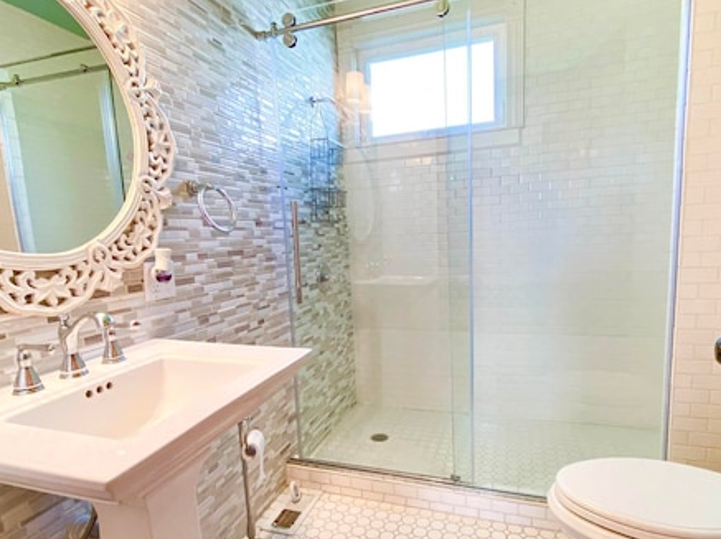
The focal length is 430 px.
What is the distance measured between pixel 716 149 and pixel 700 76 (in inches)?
9.6

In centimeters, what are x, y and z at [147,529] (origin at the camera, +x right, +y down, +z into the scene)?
(-41, 51, 81)

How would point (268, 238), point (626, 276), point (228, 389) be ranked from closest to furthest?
point (228, 389) → point (268, 238) → point (626, 276)

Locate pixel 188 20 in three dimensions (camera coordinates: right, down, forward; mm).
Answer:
(-556, -805, 1472)

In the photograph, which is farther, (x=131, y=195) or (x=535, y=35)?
(x=535, y=35)

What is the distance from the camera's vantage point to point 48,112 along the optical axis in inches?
41.9

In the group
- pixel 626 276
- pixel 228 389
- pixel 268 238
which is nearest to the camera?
pixel 228 389

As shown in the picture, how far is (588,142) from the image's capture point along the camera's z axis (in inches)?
88.4

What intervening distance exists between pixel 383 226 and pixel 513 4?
1318 mm

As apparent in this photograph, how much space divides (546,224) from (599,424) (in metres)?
1.13

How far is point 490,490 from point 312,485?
79 centimetres

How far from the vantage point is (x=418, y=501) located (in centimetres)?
172

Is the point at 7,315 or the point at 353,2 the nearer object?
the point at 7,315

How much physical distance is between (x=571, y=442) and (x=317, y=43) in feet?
8.04

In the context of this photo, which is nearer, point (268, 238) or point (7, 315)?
point (7, 315)

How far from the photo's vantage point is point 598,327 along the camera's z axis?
2.28 metres

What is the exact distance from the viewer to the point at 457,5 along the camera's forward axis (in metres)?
2.08

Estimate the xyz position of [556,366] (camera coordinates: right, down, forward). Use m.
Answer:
(1.12, 0.56, 2.37)

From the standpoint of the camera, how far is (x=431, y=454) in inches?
79.5

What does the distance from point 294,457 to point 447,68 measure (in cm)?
212

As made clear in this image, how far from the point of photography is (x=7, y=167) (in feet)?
3.14

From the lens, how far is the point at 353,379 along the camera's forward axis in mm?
2624

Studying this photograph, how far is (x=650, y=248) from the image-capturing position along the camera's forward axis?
7.02ft
